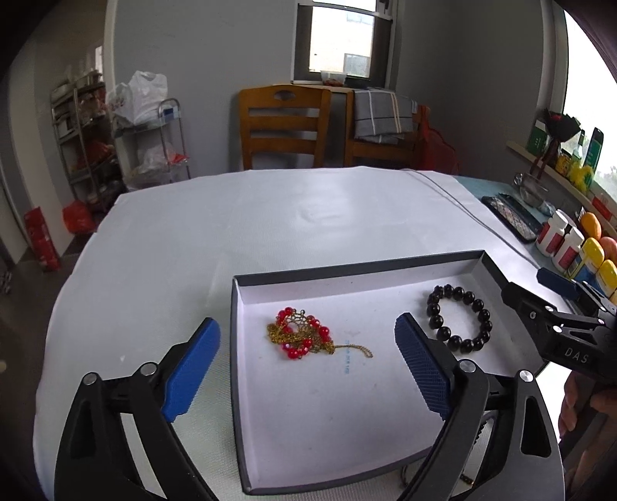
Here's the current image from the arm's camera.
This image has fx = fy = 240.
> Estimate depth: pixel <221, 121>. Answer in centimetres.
95.7 cm
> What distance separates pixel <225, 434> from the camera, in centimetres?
13.2 cm
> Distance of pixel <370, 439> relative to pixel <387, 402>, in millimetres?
34 mm
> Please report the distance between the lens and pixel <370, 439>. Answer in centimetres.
13.3 cm
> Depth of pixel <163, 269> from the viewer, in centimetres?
24.9 cm
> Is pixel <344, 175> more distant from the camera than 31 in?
no
